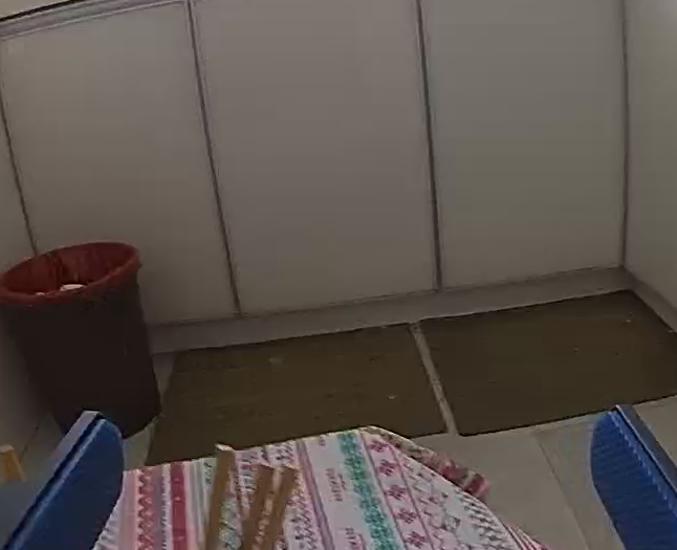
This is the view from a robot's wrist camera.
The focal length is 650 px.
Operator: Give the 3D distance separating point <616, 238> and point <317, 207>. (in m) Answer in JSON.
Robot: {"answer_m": 0.63}
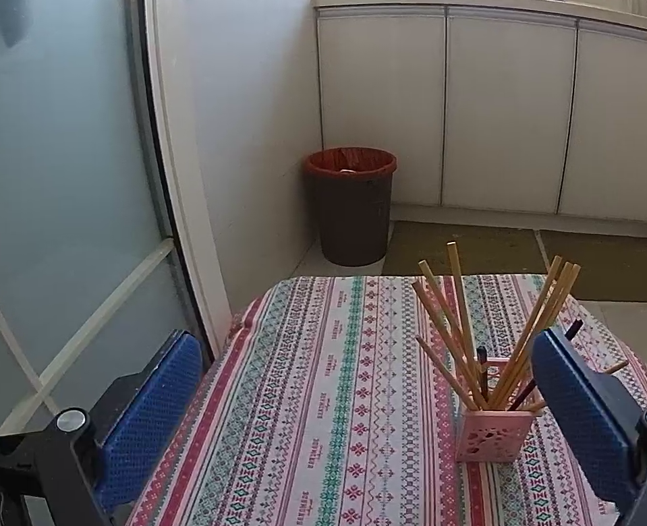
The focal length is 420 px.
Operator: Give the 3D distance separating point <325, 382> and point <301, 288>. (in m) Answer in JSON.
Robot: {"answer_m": 0.22}
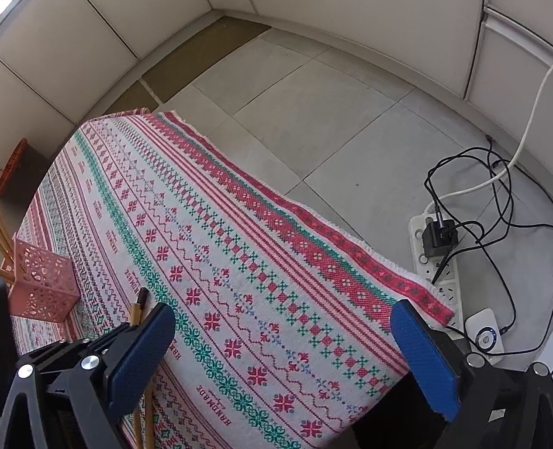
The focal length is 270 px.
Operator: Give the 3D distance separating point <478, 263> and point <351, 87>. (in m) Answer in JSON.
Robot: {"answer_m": 0.49}
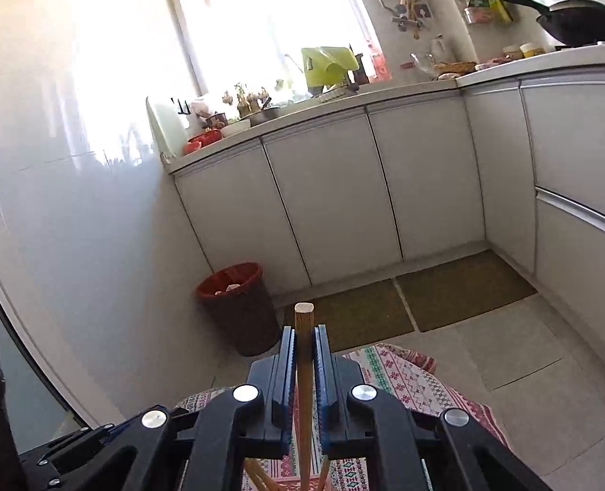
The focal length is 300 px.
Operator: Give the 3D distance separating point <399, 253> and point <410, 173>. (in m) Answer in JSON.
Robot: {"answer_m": 0.34}
